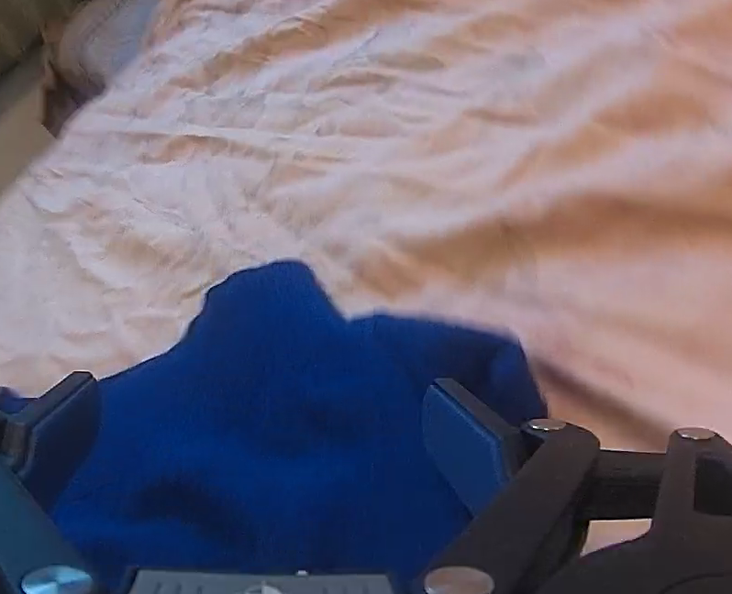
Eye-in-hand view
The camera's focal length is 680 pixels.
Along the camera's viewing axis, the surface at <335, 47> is 0.402m out.
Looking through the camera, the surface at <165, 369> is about 0.254m away.
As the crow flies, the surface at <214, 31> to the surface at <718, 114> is 0.450m.
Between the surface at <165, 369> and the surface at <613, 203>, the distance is 0.174m.
